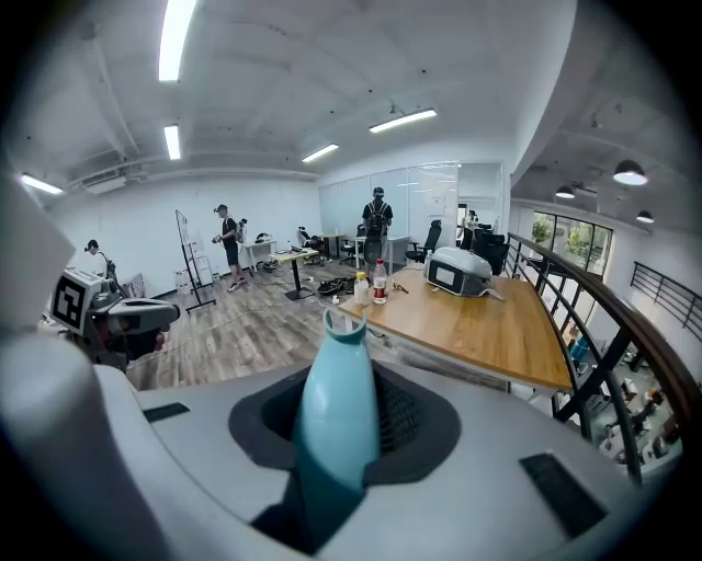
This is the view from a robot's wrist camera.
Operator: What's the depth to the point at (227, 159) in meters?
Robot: 3.12 m or so.
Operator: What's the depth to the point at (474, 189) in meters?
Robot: 2.75 m or so.
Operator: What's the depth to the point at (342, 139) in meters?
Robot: 3.90 m or so.
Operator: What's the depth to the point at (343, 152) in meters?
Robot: 4.25 m or so.
